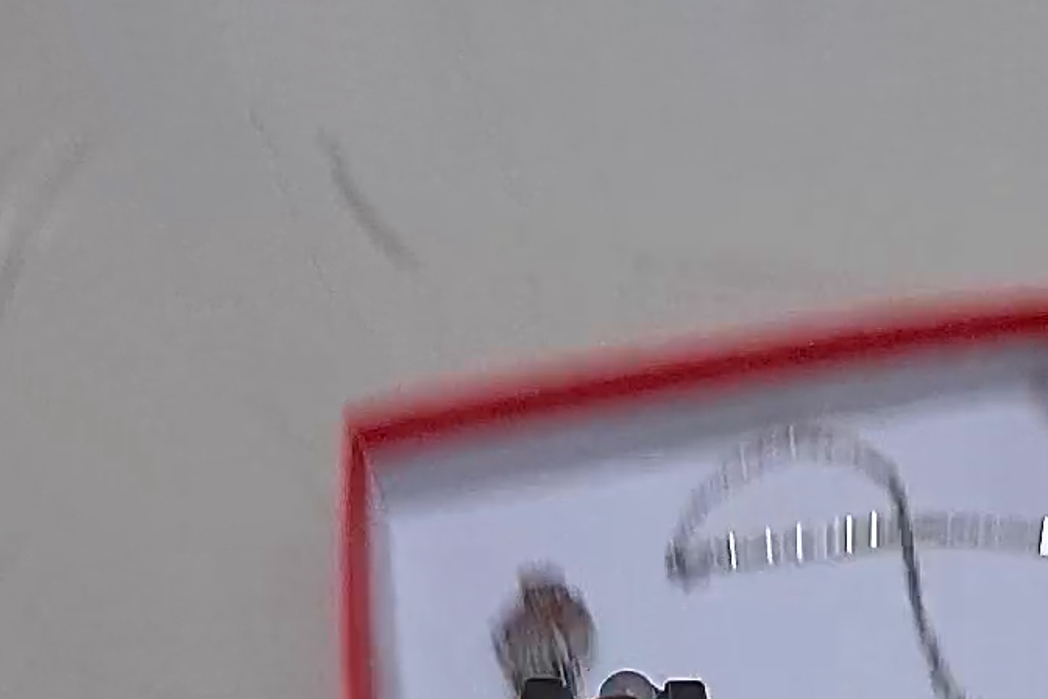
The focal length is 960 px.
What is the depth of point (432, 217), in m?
0.348
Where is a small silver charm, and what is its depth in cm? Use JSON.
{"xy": [541, 640], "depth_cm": 22.5}
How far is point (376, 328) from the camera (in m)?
0.309
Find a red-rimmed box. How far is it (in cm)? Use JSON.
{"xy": [559, 408], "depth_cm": 24.1}
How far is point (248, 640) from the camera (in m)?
0.234
